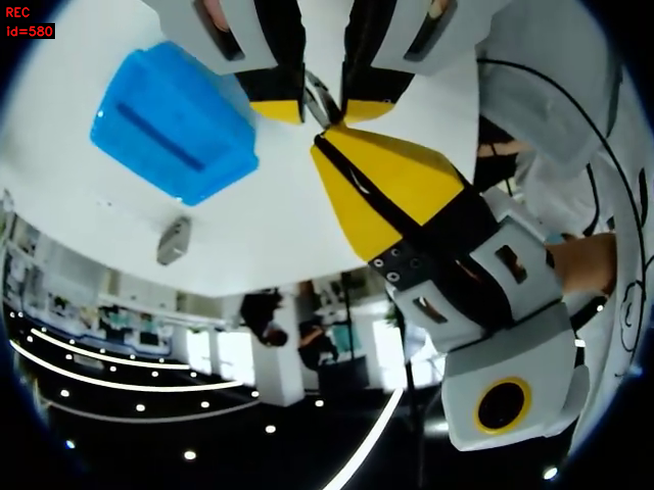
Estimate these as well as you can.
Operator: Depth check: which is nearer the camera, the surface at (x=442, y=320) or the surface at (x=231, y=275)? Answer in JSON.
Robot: {"estimate": "surface at (x=442, y=320)"}
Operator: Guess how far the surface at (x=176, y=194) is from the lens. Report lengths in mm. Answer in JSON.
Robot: {"estimate_mm": 211}
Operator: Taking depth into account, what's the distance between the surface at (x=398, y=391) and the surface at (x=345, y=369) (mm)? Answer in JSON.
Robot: {"estimate_mm": 2542}
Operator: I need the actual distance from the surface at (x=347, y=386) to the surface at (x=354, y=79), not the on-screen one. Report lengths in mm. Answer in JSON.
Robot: {"estimate_mm": 1894}
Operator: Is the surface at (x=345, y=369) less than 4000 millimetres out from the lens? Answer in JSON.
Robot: {"estimate": true}
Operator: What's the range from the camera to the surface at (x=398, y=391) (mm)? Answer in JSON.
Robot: {"estimate_mm": 2887}
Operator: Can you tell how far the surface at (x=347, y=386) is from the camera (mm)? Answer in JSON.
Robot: {"estimate_mm": 1405}
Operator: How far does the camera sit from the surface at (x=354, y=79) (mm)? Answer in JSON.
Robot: {"estimate_mm": 64}
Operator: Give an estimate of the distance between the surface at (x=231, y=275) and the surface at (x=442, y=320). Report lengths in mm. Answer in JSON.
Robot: {"estimate_mm": 696}
